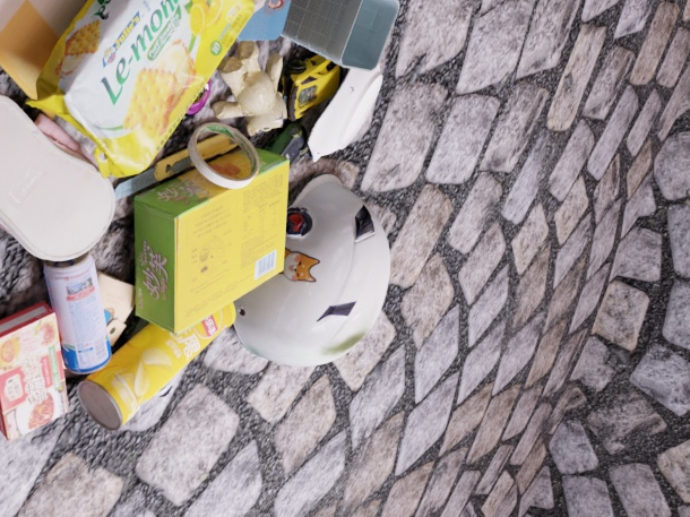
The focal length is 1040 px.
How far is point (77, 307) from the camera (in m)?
1.067
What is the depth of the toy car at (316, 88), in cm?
131.1
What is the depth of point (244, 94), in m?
1.151
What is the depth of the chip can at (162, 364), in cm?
123.1
